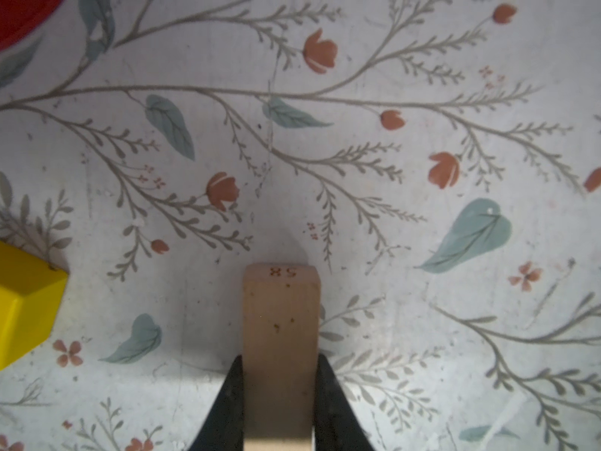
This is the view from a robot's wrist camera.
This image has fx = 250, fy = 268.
<question>What distance is the point at (177, 186) from the camera at? Reply in plain English.</question>
<answer>It's about 87 millimetres away.</answer>
<question>how far the point at (465, 423) from the held plank at (279, 308)
Reply in plain English.</question>
<answer>Looks like 96 millimetres.</answer>
<question>Tell me the distance from the camera to the held plank at (279, 308). Reply in plain English.</question>
<answer>80 millimetres or so.</answer>
<question>Am I right that the point at (49, 177) is closer to the camera than the point at (465, 423), or not?</question>
<answer>yep</answer>
<question>What distance separates the point at (501, 428) from the camera? Reply in plain English.</question>
<answer>Roughly 112 millimetres from the viewpoint.</answer>
<question>In this picture, how far from the camera is the point at (310, 387)? Reply in plain English.</question>
<answer>I'd estimate 85 millimetres.</answer>
